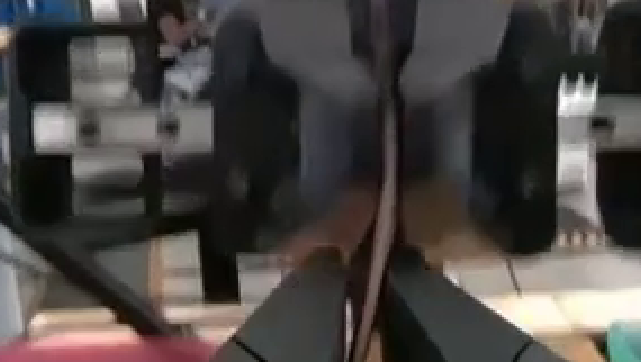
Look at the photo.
How far away does the point at (x=102, y=59) sit from the point where this was shot, in cm? Digits only.
18.4
What is the distance between the point at (x=257, y=75) and the point at (x=37, y=333), measured point to point, in cm? Digits only.
60.1
What's the distance between the point at (x=624, y=14) and the point at (x=93, y=147), in cm? Digits only.
13.1
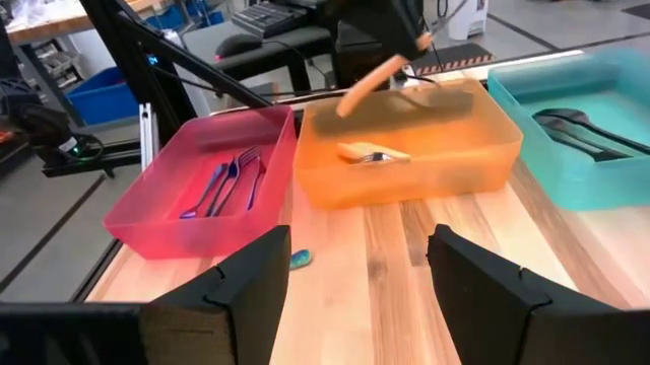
How far away does the point at (x=529, y=313) sit from the point where this was shot, in cm? Digits only.
5.9
What is the distance between the point at (x=518, y=173) and the point at (x=621, y=181), measured point to point, in cm? Digits only.
10.2
What's the distance between the point at (x=424, y=268) and the point at (x=529, y=313), in cm? Digits only.
27.2
